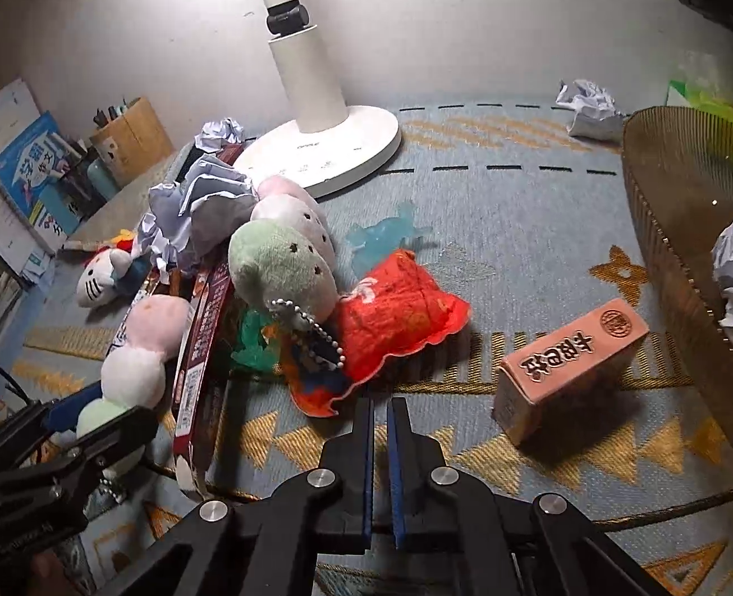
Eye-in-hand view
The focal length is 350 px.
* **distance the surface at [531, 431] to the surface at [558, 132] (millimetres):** 266
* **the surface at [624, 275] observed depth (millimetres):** 151
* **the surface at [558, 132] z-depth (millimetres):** 248
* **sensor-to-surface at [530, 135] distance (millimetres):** 251
